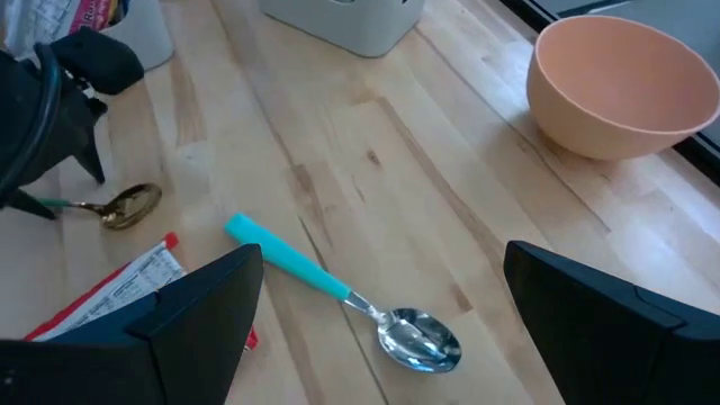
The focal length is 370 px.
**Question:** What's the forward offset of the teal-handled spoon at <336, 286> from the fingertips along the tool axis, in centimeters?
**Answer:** 12.7 centimeters

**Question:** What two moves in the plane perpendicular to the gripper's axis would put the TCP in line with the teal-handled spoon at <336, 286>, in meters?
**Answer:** Left by 0.025 meters, then down by 0.093 meters

